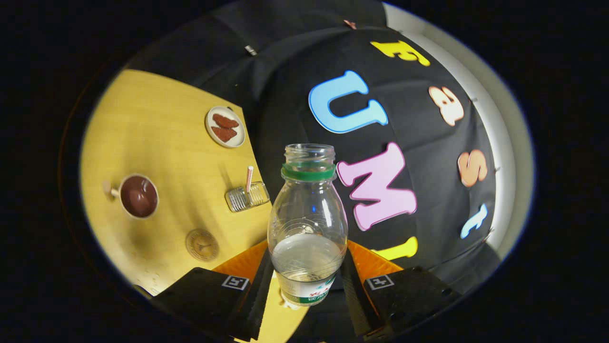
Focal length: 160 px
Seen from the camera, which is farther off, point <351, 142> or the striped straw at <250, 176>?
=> Point <351, 142>
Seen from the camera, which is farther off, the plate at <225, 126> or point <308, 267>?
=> The plate at <225, 126>
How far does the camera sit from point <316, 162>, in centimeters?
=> Approximately 8.9 cm
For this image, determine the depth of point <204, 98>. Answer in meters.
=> Approximately 0.495 m
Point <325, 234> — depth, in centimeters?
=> Approximately 9.4 cm
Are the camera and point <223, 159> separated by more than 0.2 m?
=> Yes
